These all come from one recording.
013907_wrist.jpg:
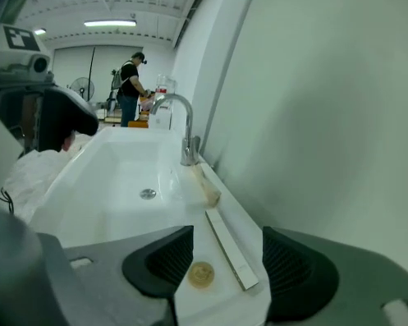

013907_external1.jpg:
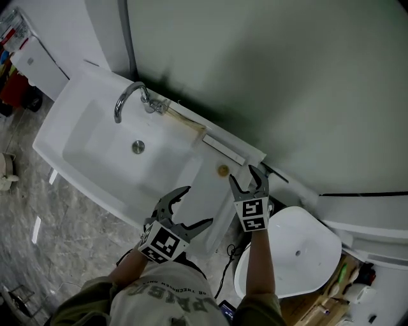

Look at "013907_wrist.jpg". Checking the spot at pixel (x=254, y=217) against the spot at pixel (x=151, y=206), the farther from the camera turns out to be the spot at pixel (x=151, y=206).
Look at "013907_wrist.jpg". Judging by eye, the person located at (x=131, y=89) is 1.956 m from the camera.
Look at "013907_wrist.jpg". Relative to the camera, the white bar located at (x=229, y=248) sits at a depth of 0.221 m.
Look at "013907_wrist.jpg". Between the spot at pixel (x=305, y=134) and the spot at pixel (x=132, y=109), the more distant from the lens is the spot at pixel (x=132, y=109).
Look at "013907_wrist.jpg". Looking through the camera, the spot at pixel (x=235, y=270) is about 0.178 m away.
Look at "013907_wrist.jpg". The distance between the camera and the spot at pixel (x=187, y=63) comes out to 0.902 m.
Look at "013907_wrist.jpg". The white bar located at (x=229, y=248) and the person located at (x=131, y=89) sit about 2.665 m from each other.
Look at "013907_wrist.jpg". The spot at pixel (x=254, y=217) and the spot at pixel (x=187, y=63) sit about 1.189 m from each other.
